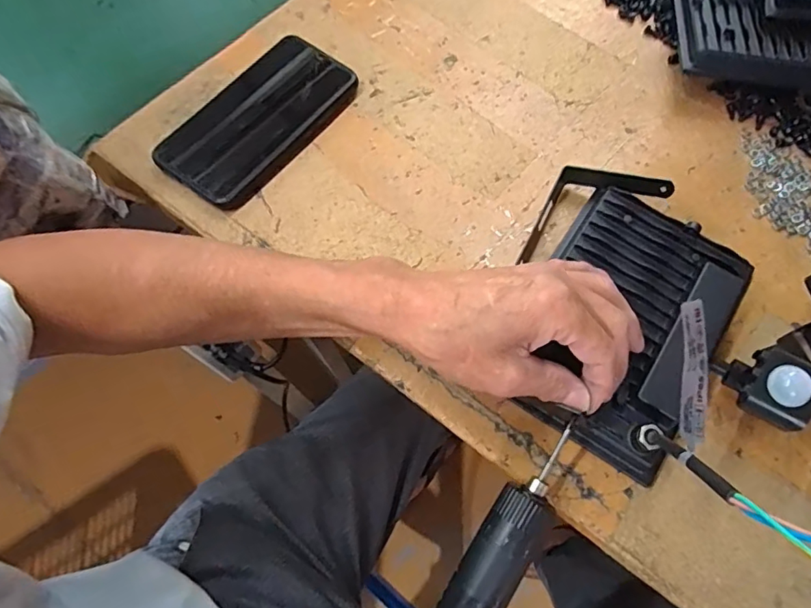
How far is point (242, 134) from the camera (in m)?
0.40
